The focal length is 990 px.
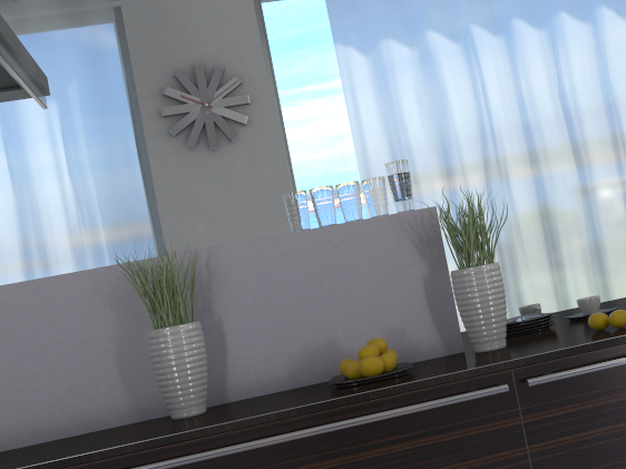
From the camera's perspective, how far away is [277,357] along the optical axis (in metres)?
2.88

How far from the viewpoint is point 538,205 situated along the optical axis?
19.7ft

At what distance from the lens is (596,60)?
6.10 meters

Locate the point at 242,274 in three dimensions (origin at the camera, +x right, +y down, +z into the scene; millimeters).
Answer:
(-202, 116, 2891)

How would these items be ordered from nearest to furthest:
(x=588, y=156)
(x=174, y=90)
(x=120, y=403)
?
1. (x=120, y=403)
2. (x=174, y=90)
3. (x=588, y=156)

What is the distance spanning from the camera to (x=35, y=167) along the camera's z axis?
580cm

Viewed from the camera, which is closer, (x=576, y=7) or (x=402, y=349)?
(x=402, y=349)

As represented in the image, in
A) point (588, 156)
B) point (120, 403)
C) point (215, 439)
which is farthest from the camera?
point (588, 156)

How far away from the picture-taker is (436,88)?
19.8 ft

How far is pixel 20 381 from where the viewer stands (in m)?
2.81

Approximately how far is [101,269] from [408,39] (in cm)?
359

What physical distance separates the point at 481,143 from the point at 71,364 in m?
3.71

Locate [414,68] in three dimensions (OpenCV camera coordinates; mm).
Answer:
(621, -1012, 5985)

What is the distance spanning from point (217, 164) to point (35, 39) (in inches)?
48.6

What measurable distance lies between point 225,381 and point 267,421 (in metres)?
0.49

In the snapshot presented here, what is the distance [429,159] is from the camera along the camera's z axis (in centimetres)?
597

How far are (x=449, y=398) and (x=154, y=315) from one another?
2.74 ft

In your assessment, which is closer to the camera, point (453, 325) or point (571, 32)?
point (453, 325)

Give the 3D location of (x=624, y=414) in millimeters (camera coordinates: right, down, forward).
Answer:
(802, 466, 2487)

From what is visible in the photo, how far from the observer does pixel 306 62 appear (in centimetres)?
616

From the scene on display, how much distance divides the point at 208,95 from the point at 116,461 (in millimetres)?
3645

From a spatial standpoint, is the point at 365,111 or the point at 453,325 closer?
the point at 453,325

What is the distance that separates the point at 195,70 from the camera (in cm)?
575
